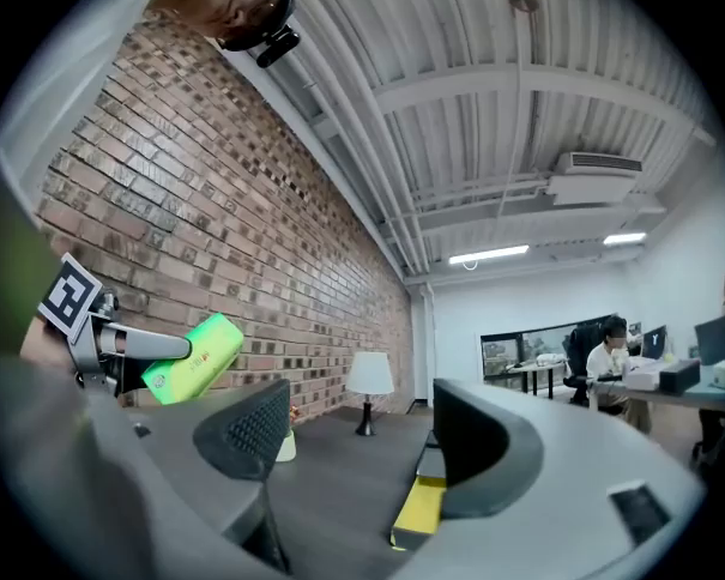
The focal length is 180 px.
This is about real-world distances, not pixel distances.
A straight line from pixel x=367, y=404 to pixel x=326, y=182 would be 1.5 m long.
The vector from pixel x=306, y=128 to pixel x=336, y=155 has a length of 0.6 m.
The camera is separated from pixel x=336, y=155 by 1.6 m.
